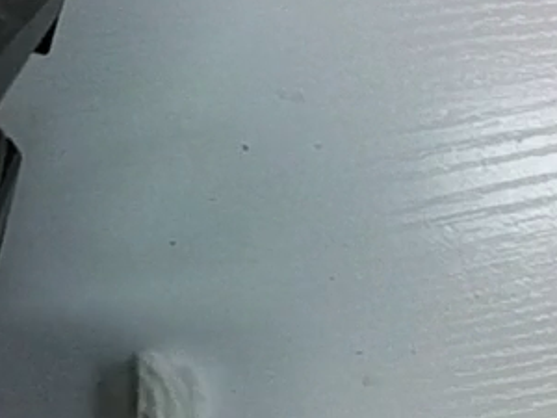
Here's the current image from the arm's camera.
pixel (195, 203) depth value:
0.123 metres
camera-to-pixel (52, 327) distance:
0.124 metres
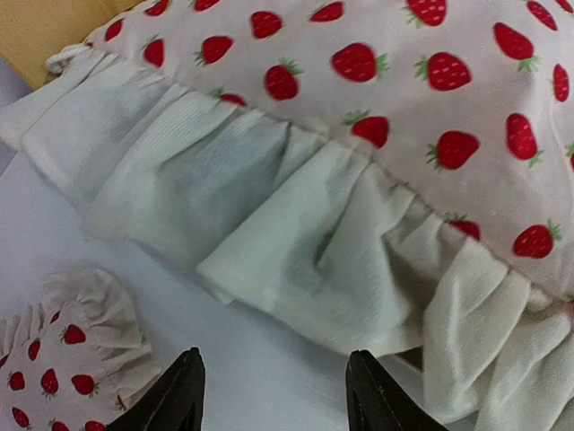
pixel (57, 207) depth value:
0.254 metres
camera-to-pixel (219, 296) distance:
0.227 metres
